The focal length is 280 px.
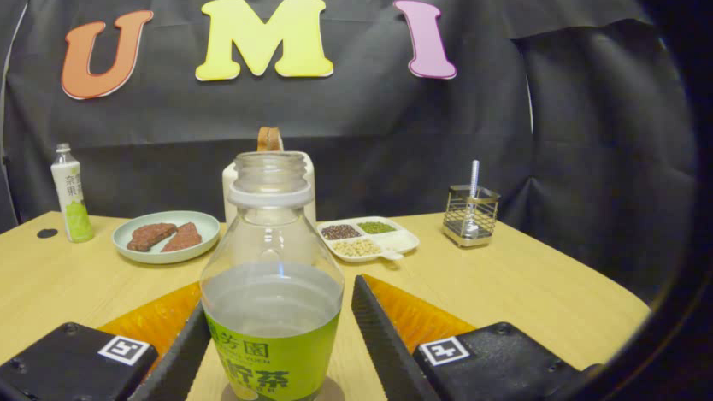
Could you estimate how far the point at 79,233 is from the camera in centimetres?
30.7

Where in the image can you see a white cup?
[309,190]

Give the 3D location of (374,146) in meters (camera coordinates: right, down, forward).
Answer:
(0.049, -0.152, 0.680)

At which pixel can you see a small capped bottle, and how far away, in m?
[70,195], 0.280 m

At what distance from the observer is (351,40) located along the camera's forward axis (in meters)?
0.60

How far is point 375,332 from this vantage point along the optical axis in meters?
0.11

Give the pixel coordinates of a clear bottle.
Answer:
(273, 305)

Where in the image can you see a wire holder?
[470, 214]

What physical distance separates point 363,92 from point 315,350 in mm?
656

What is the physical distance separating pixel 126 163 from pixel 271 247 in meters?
0.64

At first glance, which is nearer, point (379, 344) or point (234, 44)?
point (379, 344)

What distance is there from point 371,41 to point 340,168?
0.40 meters

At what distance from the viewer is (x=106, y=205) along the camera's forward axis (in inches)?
18.86

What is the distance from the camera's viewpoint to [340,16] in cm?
58.1

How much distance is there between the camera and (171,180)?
0.53m

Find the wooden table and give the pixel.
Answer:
(531,296)

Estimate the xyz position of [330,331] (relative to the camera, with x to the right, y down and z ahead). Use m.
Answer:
(-0.008, 0.071, 0.116)

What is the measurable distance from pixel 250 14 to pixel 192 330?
2.501ft

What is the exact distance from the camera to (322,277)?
0.363ft

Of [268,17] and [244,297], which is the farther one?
[268,17]

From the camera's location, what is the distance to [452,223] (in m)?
0.52

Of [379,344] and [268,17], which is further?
[268,17]
